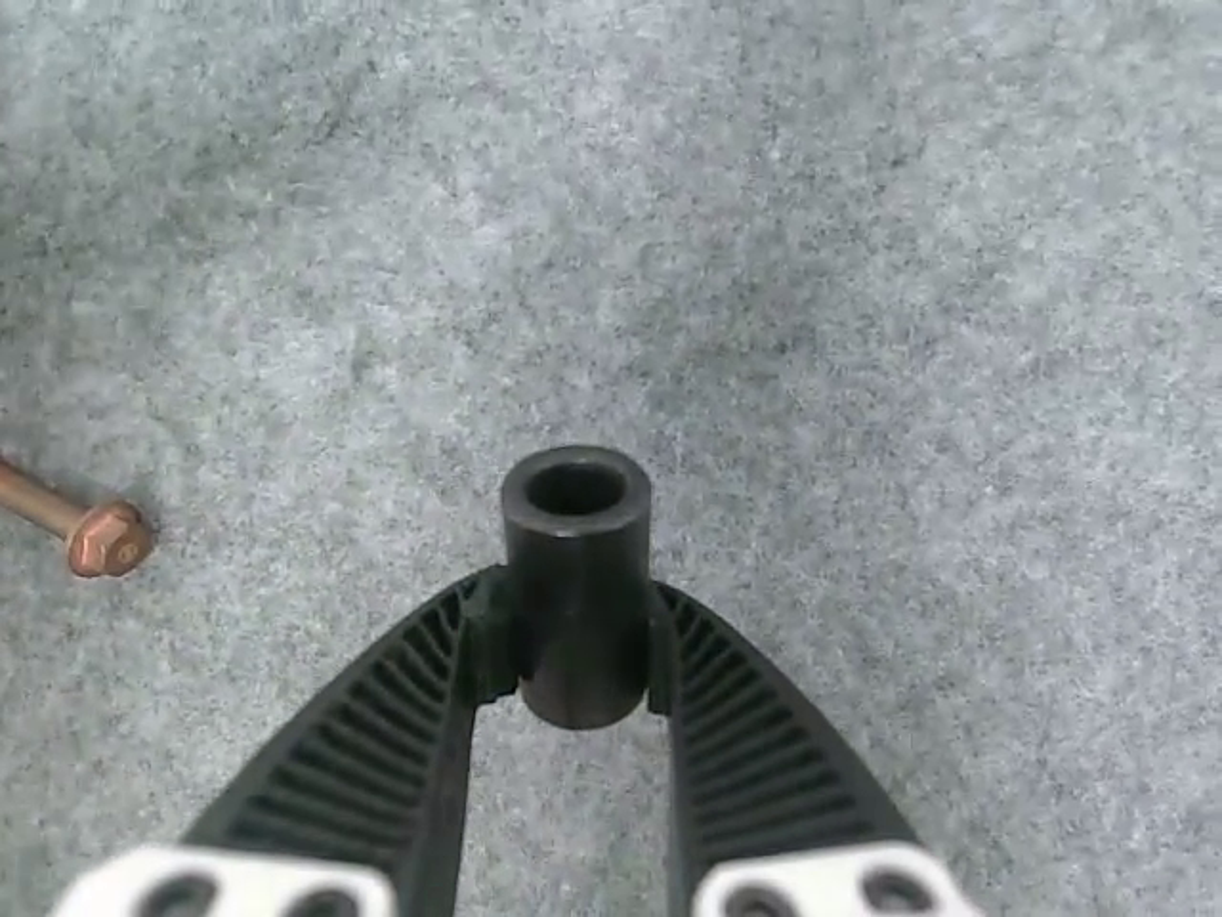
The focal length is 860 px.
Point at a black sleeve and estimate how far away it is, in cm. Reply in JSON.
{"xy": [575, 574], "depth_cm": 11.1}
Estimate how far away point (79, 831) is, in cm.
21.9
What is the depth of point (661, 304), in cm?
22.3
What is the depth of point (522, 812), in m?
0.209
